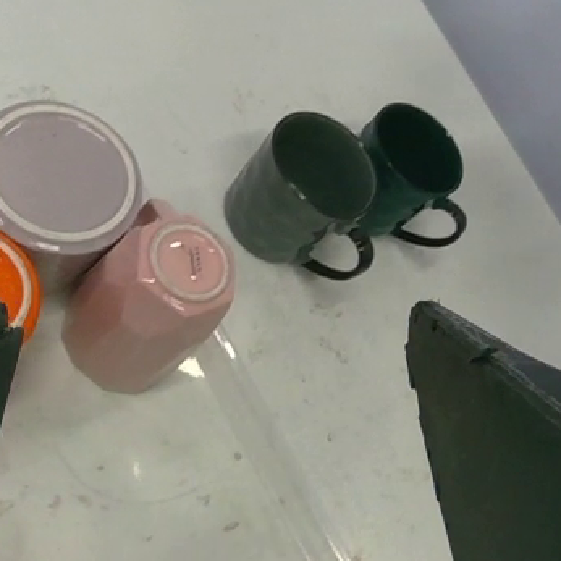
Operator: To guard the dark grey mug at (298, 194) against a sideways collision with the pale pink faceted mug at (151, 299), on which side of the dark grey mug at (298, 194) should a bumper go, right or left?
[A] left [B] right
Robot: [A]
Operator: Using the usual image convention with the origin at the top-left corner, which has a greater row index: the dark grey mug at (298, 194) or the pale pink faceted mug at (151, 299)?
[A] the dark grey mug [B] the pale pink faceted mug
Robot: [B]
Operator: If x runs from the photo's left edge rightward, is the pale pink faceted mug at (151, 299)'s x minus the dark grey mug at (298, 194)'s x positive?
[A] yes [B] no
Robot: [B]
